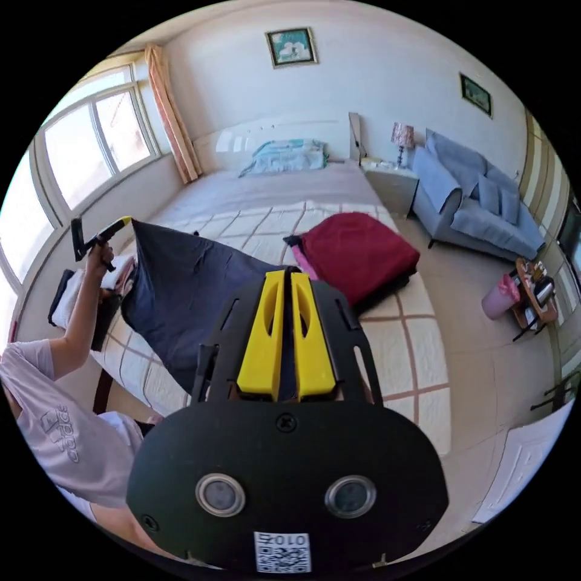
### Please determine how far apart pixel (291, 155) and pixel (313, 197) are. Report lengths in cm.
approximately 85 centimetres

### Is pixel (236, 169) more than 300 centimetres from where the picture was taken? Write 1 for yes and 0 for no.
0

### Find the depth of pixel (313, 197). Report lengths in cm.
approximately 87 centimetres

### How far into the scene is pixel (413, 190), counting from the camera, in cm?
approximately 131 centimetres

